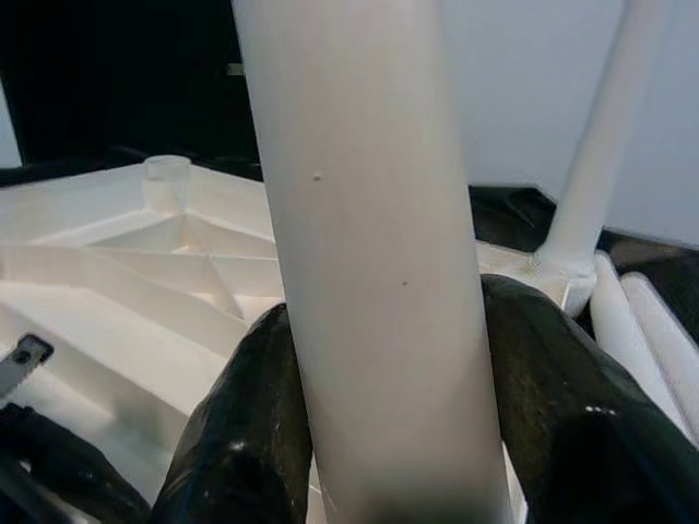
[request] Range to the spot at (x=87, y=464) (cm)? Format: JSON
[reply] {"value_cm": 16.0}
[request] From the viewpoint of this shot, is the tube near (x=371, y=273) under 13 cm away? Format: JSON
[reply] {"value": true}
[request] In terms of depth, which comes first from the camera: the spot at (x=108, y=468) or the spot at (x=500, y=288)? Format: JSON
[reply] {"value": "spot at (x=500, y=288)"}
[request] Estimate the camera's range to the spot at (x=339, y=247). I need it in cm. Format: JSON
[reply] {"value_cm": 6.6}
